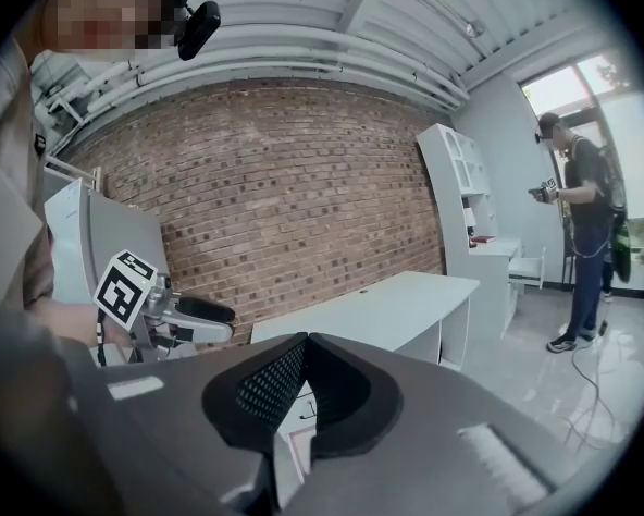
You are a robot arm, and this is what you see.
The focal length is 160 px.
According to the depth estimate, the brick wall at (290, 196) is 94.5 cm from the camera.
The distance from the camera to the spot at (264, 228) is 90.5 cm.
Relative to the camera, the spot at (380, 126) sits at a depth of 114.6 cm.
